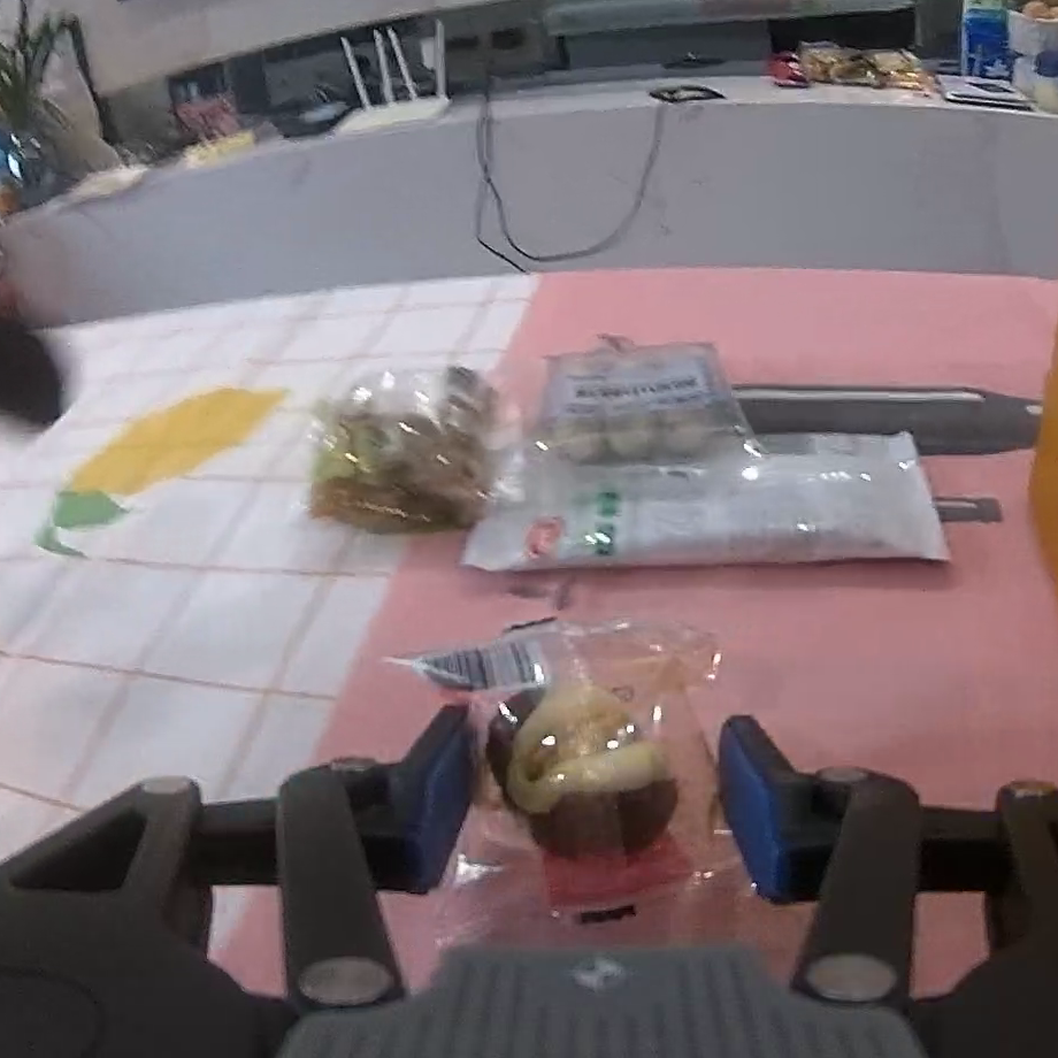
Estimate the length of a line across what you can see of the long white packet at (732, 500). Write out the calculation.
Actual span: about 13.2 cm
Edges: (490, 507), (930, 496)
Span in pixels = sqrt((930 - 490)^2 + (507 - 496)^2) = 440 px
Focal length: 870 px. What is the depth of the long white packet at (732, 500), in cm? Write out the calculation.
Distance from the camera = focal length * actual span / span in pixels = 870 * 13.2 / 440 = 26.1 cm
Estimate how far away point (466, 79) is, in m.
1.492
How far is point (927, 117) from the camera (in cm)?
121.6
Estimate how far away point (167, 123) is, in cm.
165.9
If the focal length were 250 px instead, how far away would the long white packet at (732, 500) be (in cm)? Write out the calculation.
Distance from the camera = focal length * actual span / span in pixels = 250 * 13.2 / 440 = 7.5 cm
